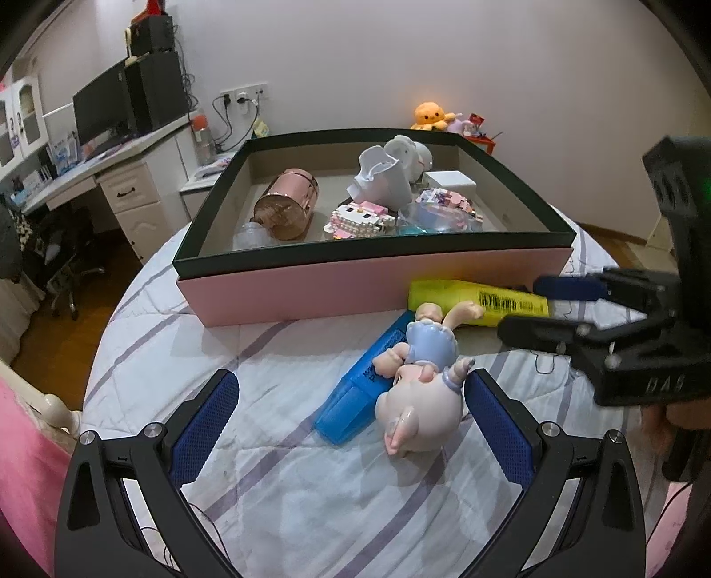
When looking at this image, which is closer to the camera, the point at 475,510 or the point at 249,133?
the point at 475,510

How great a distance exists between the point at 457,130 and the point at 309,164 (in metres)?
1.02

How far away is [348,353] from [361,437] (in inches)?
2.00

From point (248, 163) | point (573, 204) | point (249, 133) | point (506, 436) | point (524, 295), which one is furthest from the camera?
point (573, 204)

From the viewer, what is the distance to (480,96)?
986 mm

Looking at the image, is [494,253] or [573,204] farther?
[573,204]

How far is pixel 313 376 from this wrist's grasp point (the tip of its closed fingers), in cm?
2.9

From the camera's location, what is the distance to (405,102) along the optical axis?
1.05 meters

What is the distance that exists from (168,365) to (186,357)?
0.01m

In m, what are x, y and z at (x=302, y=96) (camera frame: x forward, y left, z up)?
(1.027, 0.216, 0.909)

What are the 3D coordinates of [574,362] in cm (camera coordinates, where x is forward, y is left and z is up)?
(8.7, -9.9, -3.1)

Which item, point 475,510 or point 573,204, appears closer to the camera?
point 475,510

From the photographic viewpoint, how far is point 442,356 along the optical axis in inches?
4.84

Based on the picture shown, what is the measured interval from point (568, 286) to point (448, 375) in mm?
127

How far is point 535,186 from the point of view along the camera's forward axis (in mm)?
1322

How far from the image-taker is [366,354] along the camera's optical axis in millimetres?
142

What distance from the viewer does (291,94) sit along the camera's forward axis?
101.5cm

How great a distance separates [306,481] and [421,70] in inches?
56.07

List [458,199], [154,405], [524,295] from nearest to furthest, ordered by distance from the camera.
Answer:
[154,405]
[524,295]
[458,199]

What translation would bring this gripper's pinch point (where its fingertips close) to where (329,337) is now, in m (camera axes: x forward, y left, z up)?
(0.035, 0.012, 0.007)

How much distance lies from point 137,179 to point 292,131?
756 mm

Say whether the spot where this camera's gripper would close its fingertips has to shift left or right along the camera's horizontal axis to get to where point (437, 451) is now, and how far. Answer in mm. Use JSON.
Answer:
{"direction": "right", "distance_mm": 45}

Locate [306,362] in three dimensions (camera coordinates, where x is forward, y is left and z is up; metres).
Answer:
(0.154, 0.025, -0.040)

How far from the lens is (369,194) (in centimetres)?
22.5

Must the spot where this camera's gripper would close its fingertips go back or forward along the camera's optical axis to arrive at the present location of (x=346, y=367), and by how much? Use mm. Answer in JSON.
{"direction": "forward", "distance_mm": 21}

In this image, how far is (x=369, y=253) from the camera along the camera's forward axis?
0.14m

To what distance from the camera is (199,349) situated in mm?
156
